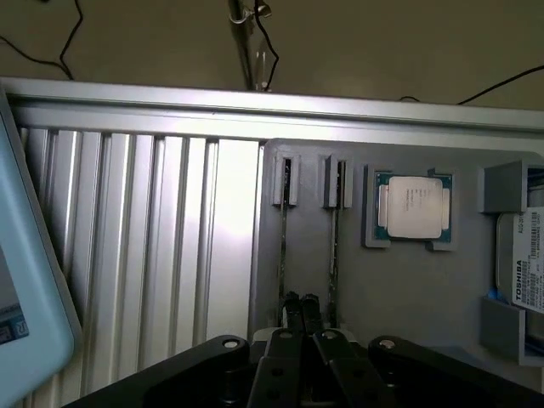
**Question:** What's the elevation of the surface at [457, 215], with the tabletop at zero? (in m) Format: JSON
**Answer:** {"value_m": 0.018}

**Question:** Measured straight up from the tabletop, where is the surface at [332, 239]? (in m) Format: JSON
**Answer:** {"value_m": 0.017}

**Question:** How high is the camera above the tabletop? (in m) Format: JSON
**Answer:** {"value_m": 0.246}

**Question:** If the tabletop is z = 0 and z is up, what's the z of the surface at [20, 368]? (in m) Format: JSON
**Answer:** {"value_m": 0.037}

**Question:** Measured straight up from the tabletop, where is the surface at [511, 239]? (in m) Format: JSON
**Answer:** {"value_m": 0.030}

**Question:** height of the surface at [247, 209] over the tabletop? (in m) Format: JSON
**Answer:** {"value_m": 0.000}

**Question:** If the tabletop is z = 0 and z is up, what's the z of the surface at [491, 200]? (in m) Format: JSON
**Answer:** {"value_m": 0.019}

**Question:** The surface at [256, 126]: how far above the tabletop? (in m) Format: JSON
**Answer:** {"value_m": 0.000}

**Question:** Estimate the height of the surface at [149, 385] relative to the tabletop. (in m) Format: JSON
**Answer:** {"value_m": 0.165}

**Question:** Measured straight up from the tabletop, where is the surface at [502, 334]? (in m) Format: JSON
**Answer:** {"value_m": 0.033}

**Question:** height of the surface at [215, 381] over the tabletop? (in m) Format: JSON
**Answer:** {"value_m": 0.149}

